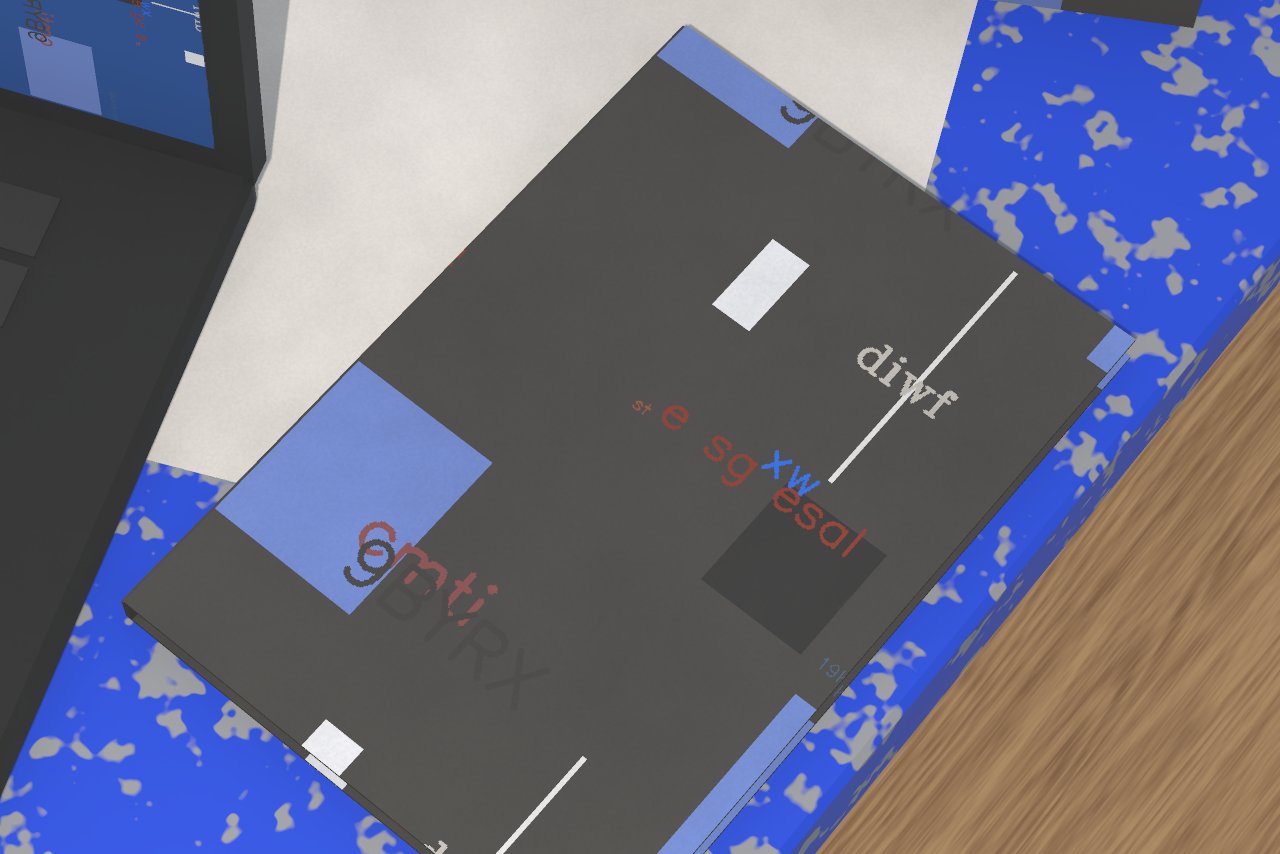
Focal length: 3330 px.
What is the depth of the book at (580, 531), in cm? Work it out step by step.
True size ≈ 19.4 cm
Edge pixels: (351, 798), (892, 169)
Size in pixels = √((892 − 351)² + (798 − 169)²) = 830 px
Distance = focal length × true size / size in pixels = 3330 × 19.4 / 830 = 77.8 cm
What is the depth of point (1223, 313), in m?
0.771
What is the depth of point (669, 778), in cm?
70.9
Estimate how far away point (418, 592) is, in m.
0.727
